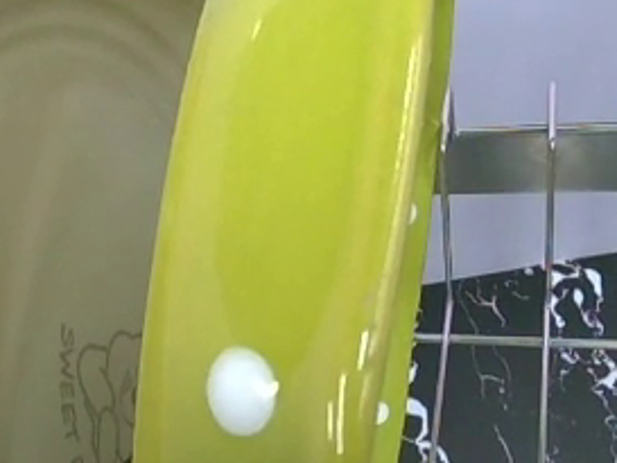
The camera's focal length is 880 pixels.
Is the spot at (423, 312) more distant from the camera than 10 in? Return JSON.
Answer: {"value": true}
Camera distance of the spot at (279, 274)? Answer in inches. Return JSON.
Answer: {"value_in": 3.3}
Which of the two, the spot at (484, 150) or the spot at (326, 367), is further from the camera? Return JSON.
Answer: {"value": "spot at (484, 150)"}
Please determine how far apart the spot at (414, 95) and the spot at (423, 312) are. Answer in inches. Return JSON.
Answer: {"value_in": 23.6}
Camera-to-spot at (414, 95) range? Answer in inches. Return JSON.
Answer: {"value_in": 3.5}
